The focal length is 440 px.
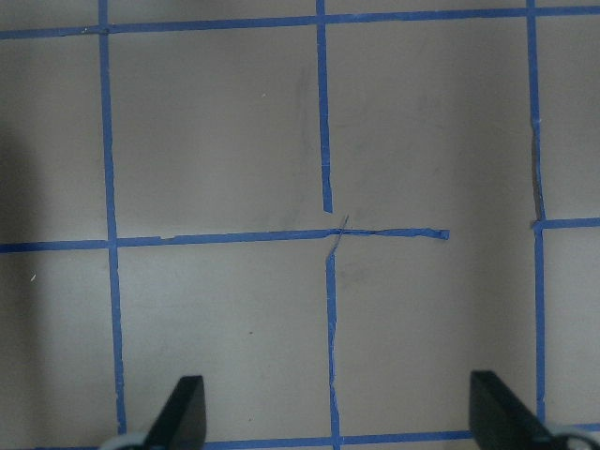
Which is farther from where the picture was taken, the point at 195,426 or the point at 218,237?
the point at 218,237

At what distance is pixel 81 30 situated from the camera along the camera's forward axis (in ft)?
1.583

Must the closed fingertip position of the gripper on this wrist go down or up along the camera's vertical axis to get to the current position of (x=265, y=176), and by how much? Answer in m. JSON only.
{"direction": "up", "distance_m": 0.114}

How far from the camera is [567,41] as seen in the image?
1.598 ft

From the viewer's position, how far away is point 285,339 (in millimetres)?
498

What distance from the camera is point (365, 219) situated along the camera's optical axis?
0.494 meters

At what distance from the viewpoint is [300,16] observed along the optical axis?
484 mm

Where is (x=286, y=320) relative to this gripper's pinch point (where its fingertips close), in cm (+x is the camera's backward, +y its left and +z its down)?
(-33.7, 2.9, 4.9)

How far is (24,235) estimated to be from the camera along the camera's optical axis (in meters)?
0.491

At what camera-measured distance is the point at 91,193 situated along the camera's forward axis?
48.9cm

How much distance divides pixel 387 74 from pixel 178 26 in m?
0.239

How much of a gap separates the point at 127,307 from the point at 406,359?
0.325 metres

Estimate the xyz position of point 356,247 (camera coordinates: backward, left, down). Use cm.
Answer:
(-49.5, -6.3, 2.4)

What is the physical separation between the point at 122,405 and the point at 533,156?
549 millimetres

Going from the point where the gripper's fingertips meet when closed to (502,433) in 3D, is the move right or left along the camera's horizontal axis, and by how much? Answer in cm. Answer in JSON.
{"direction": "right", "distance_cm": 4.4}

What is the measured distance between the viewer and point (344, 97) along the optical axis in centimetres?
48.8

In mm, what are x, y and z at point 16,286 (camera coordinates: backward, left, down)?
(-493, 324, 68)

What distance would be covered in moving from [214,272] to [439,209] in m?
0.265

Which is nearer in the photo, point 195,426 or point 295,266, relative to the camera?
point 195,426

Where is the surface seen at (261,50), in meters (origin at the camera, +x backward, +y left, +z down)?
(-0.485, 0.045, -0.197)

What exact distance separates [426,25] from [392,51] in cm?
4.7

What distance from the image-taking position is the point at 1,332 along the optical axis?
1.623ft

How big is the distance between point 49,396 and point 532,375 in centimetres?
55.8

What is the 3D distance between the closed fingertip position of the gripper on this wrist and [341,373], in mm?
359

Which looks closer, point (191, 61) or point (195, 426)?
point (195, 426)
